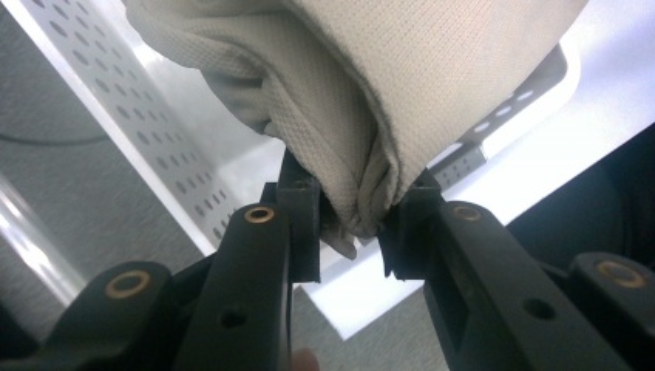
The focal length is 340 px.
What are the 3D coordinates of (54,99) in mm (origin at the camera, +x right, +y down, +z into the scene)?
(-640, -202, 779)

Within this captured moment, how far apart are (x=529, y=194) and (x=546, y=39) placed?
0.199 meters

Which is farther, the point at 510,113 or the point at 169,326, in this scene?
the point at 510,113

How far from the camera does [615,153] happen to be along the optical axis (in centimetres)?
39.6

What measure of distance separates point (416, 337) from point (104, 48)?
1.033 meters

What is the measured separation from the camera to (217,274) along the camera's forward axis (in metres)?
0.061

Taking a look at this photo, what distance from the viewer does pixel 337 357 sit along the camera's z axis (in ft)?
3.149

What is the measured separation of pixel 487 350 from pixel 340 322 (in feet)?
0.740

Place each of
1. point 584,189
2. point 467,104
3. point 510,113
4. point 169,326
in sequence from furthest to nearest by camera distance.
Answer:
point 584,189
point 510,113
point 467,104
point 169,326

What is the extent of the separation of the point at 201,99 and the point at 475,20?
19.5cm

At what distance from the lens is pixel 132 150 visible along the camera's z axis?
0.506 ft

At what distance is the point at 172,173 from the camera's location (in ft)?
0.572

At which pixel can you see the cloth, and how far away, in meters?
(431, 70), 0.077 meters

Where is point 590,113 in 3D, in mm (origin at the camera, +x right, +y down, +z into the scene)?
(211, -58, 266)

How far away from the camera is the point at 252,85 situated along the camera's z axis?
96mm

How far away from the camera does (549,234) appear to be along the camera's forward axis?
1.250ft

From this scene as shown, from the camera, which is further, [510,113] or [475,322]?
[510,113]

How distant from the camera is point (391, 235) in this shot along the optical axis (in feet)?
0.303
